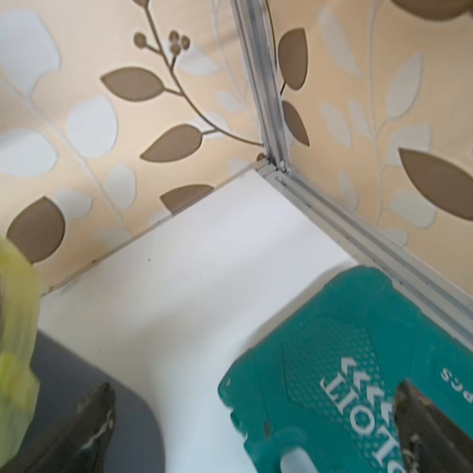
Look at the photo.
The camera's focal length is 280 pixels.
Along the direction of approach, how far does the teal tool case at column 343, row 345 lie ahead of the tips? 12.5 centimetres in the pointing direction.
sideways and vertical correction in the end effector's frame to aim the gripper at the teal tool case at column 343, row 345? The gripper should go 7.9 centimetres right and 9.9 centimetres down.
